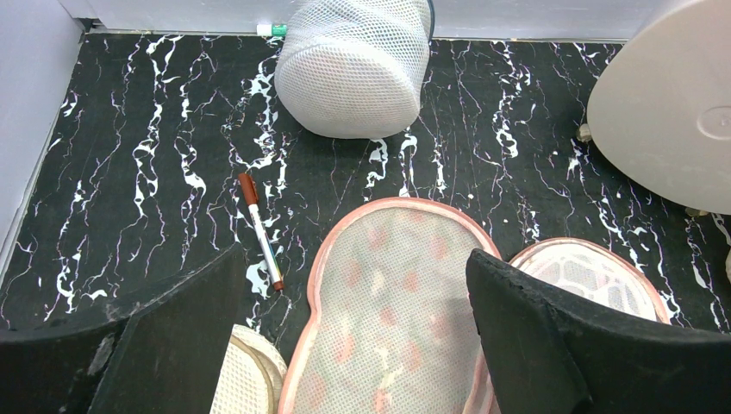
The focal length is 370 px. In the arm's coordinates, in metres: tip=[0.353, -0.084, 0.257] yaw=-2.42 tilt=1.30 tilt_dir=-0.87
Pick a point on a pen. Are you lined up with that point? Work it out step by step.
Pen: pixel (245, 178)
Spot straight below the gripper: (339, 330)
Gap right in the image ≈ -0.112 m
Gap up in the image ≈ 0.161 m
Image right, in the arm's axes = (cos(yaw), sin(yaw)) = (cos(-2.42), sin(-2.42)) = (-0.751, -0.661)
Image up, in the arm's axes = (-sin(yaw), cos(yaw)) = (0.661, -0.751)
Move = gap right × image right + gap up × image up = -0.112 × (-0.751, -0.661) + 0.161 × (0.661, -0.751) = (0.191, -0.047) m
Target = tip + move = (0.353, -0.084) + (0.191, -0.047) = (0.544, -0.131) m
Length of the move = √(0.191² + (-0.047)²) = 0.197 m
Lined up (within 0.02 m)? 0.197 ≥ 0.02, so no
